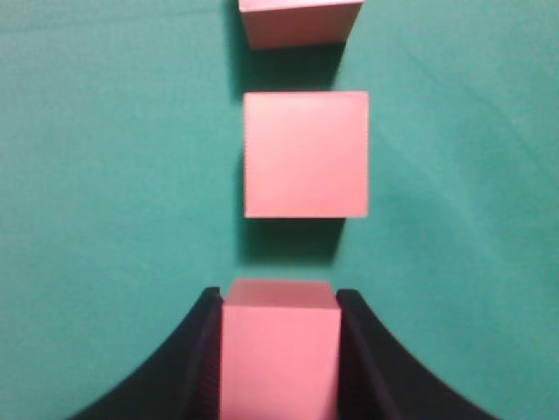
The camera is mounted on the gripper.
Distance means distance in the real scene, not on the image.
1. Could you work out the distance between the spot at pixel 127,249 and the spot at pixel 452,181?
~10.5 centimeters
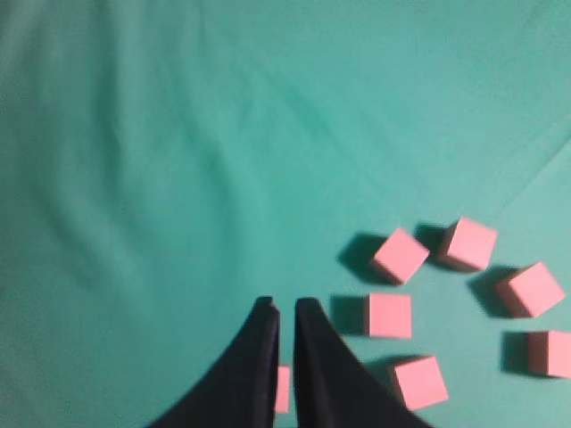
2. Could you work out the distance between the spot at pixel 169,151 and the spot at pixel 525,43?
~35.2 centimeters
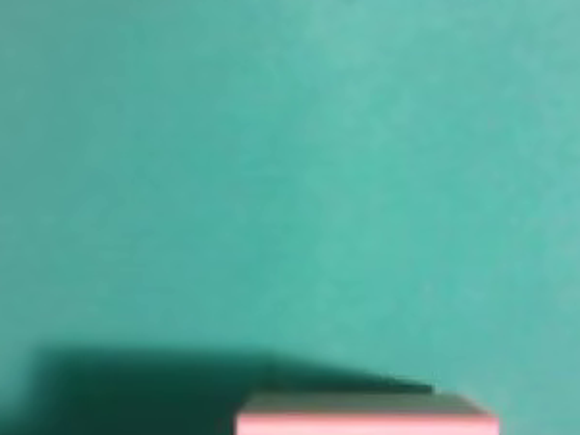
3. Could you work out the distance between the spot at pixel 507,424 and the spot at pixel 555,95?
~5.0 centimeters
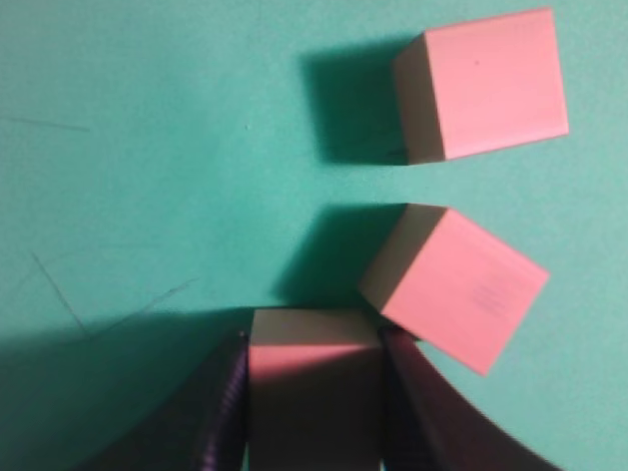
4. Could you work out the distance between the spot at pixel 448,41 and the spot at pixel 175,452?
~9.8 centimeters
